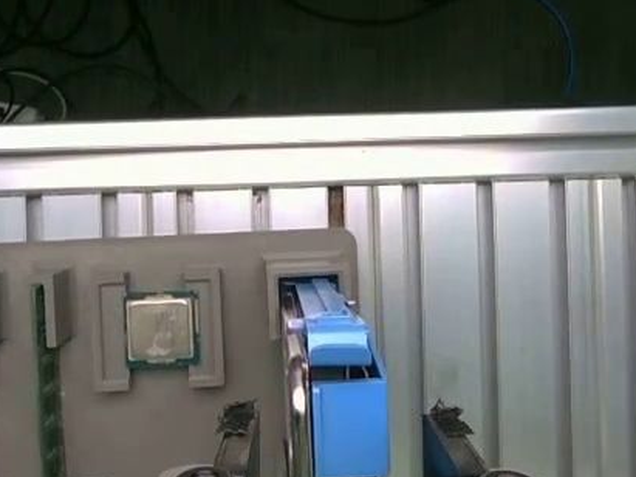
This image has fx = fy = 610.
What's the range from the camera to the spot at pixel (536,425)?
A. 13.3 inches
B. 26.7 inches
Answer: A. 13.3 inches
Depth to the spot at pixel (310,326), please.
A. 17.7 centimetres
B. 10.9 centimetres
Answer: A. 17.7 centimetres
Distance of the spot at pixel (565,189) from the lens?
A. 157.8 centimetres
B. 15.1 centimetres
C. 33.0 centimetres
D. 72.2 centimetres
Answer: C. 33.0 centimetres
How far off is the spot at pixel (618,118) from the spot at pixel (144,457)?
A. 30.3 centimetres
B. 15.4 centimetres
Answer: A. 30.3 centimetres
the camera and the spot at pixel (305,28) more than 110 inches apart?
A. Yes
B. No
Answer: B. No
